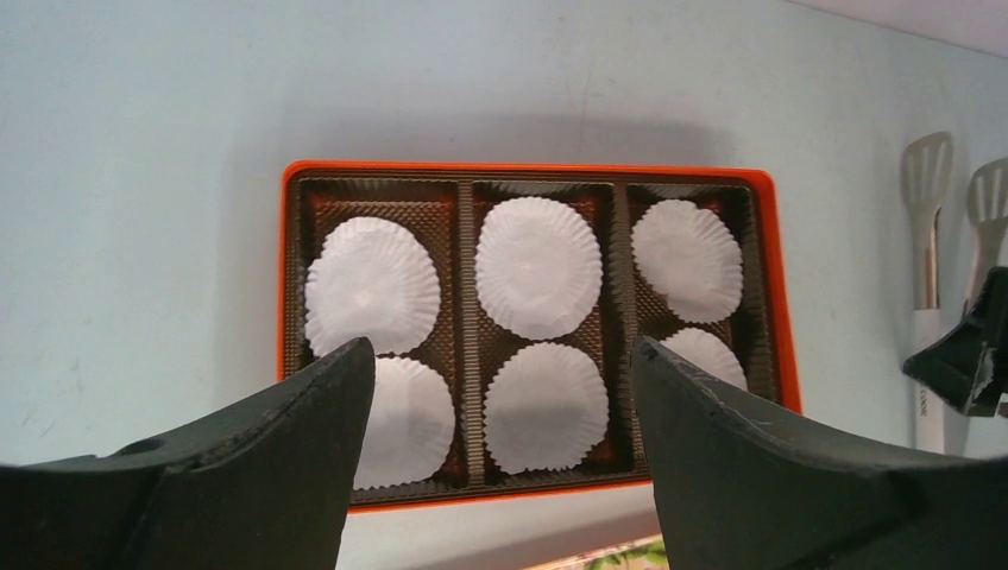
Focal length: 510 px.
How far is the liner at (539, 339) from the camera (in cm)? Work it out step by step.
Physical span: about 20.0 cm
Opposite edges: (539, 166), (539, 491)
Apparent span = 491 - 166 = 325 px
Depth = focal length * physical span / apparent span = 510 * 20.0 / 325 = 31.4 cm
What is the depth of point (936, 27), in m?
0.45
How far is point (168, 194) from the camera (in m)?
0.33
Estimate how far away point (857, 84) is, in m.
0.44
